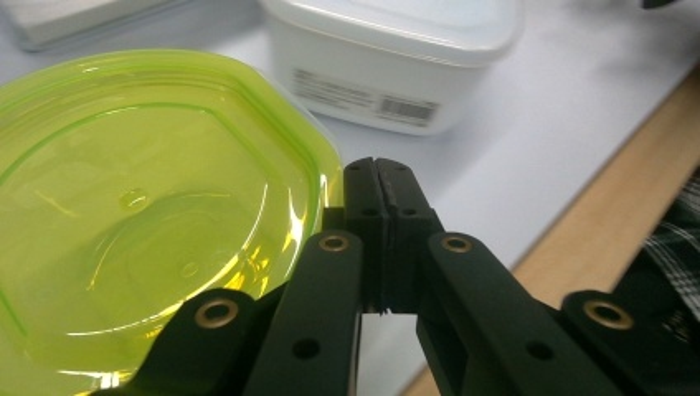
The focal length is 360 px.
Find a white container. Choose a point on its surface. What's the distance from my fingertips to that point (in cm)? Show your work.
Where the fingertips would meet: at (382, 204), depth ≈ 11.2 cm
White container: at (388, 56), depth ≈ 14.4 cm
Ahead = object depth − fingertip depth = 14.4 − 11.2 = 3.2 cm
Right of the fingertips ≈ 0.6 cm
Down from the fingertips ≈ -5.9 cm
Straight-line distance = √(ahead² + right² + down²) = √(3.2² + 0.6² + (-5.9)²) = 6.7 cm
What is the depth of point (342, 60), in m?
0.15
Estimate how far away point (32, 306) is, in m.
0.11
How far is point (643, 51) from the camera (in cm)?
27.5
